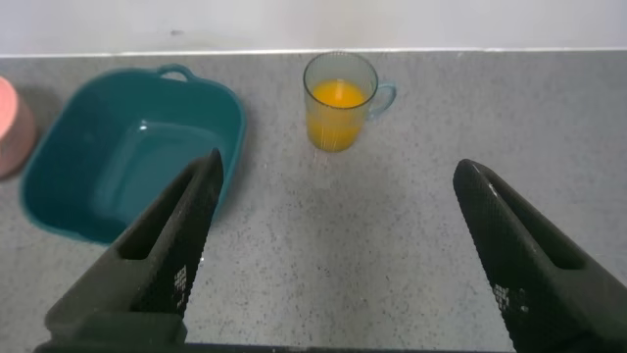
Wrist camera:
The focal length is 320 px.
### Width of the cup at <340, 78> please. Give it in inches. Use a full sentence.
The real width of the cup at <340, 78> is roughly 4.1 in.

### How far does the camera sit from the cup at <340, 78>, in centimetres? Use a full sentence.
From the viewpoint of this photo, the cup at <340, 78> is 39.4 cm away.

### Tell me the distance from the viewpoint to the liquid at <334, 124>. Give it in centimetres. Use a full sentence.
The liquid at <334, 124> appears at a camera distance of 37.3 cm.

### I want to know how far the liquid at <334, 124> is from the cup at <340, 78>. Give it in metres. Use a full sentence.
The real-world distance between the liquid at <334, 124> and the cup at <340, 78> is approximately 0.064 m.

